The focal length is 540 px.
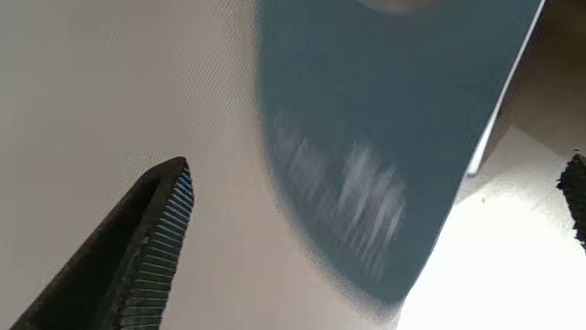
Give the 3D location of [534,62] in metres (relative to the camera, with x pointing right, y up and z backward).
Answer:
(0.819, 0.347, -1.793)

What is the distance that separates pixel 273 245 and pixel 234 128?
0.316 ft

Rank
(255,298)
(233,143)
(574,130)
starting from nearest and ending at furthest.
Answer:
(233,143) < (255,298) < (574,130)

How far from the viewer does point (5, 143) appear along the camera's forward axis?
0.659 feet

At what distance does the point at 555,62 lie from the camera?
1.80 metres

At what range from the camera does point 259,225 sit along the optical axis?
0.961 feet

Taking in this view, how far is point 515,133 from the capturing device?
61.26 inches

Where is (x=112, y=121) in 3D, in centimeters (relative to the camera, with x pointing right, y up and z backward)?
(-6.8, 1.6, -21.3)

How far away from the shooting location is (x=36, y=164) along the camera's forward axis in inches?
8.33

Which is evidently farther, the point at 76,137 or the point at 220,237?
the point at 220,237

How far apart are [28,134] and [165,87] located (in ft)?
0.17

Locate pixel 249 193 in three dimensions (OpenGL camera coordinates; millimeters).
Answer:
(-21, -15, -272)

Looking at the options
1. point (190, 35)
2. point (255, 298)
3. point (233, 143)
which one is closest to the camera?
point (190, 35)

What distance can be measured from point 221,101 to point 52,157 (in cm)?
6.8

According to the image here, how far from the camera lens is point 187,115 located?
8.84 inches

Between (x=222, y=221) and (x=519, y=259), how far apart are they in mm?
1151

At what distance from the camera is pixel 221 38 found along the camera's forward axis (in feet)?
0.68

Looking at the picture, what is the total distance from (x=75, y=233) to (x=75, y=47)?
92 mm

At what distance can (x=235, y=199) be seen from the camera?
0.890 feet

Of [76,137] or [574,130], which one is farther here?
[574,130]

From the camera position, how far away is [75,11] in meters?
0.18

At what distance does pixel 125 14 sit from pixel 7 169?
7.6 centimetres

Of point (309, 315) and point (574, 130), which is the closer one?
point (309, 315)
